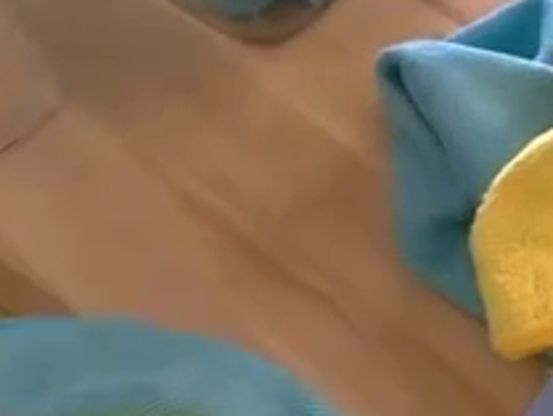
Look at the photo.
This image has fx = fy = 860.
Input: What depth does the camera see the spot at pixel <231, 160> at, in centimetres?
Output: Around 42.7 cm.
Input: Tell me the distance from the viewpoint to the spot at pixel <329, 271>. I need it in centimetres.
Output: That's 37.8 cm.
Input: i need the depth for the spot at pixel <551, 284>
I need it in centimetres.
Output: That's 29.0 cm.
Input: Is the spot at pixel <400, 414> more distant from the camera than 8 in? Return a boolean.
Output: True
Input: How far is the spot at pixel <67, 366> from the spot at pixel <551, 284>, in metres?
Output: Best guess: 0.190 m.
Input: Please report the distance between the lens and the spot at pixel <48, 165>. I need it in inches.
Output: About 18.1 in.
